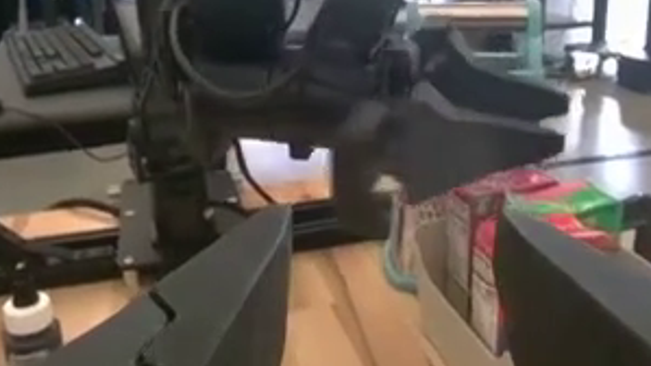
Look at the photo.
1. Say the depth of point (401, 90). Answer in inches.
14.9 in.
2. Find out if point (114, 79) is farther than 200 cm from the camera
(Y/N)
N.
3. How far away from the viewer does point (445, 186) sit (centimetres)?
36.0 cm.
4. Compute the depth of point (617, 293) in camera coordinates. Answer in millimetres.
76 mm.
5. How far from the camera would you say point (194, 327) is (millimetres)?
69 mm.
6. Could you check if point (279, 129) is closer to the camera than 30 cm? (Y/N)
N.
